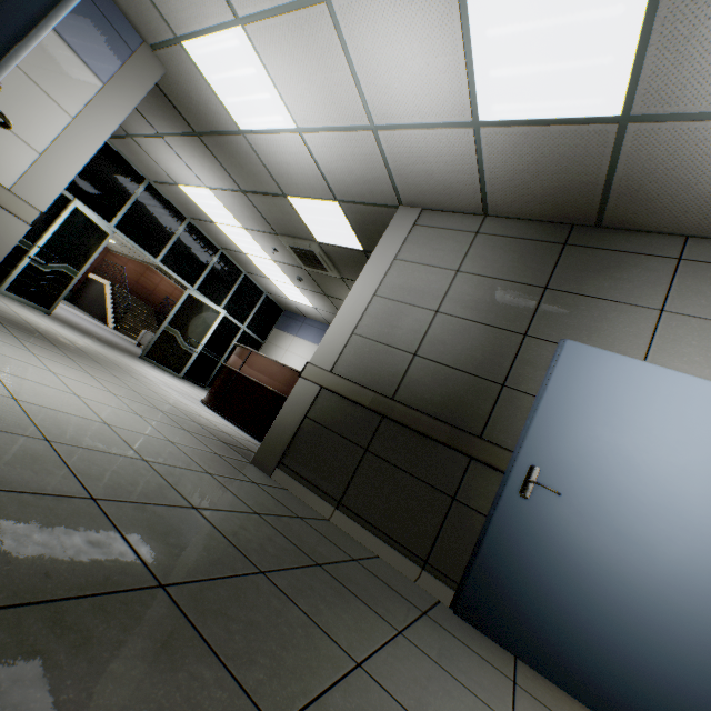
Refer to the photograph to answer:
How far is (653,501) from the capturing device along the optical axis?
212 cm

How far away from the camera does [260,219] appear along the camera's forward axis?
6379mm

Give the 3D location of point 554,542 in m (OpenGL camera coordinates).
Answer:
(1.23, -1.15, -2.19)

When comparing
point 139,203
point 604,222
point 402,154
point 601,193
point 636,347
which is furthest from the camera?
point 139,203

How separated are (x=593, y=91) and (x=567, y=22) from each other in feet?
1.46

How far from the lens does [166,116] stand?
4934 millimetres

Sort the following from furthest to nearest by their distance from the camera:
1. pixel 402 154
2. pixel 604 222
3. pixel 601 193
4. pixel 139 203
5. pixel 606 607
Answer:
pixel 139 203
pixel 402 154
pixel 604 222
pixel 601 193
pixel 606 607

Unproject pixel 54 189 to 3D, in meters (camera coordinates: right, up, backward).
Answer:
(-3.08, 1.70, -3.64)

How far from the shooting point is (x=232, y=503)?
208cm

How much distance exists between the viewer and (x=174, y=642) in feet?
2.89

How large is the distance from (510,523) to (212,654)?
1.97 meters

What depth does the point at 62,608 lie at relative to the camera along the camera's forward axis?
81 centimetres

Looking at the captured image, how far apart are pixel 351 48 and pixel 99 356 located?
4865 millimetres

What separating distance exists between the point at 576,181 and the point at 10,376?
422 cm

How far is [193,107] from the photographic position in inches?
175

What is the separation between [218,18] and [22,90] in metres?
1.94

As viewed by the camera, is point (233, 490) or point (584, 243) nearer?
point (233, 490)

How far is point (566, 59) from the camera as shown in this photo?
7.23 feet

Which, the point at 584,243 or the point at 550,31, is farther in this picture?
the point at 584,243

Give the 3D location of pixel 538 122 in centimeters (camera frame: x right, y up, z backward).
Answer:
(135, 172, -262)

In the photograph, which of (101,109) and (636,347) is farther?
(101,109)

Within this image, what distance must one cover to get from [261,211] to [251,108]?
7.19 feet

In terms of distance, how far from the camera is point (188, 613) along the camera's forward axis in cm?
100
